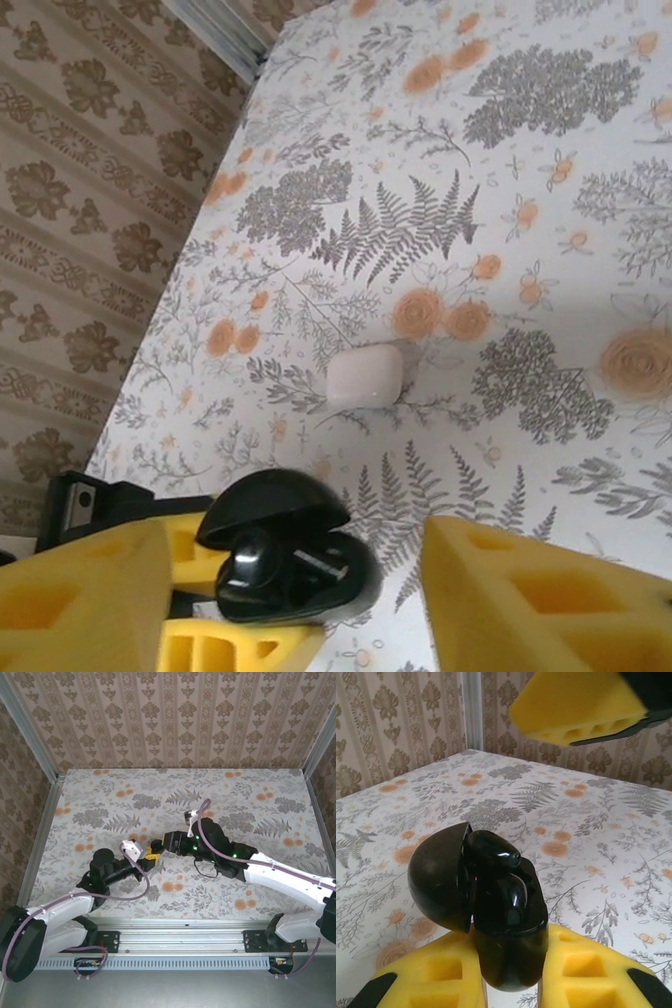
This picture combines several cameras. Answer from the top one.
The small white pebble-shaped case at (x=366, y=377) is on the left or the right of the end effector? right
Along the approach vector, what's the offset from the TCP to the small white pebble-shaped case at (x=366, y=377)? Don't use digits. twenty-six centimetres
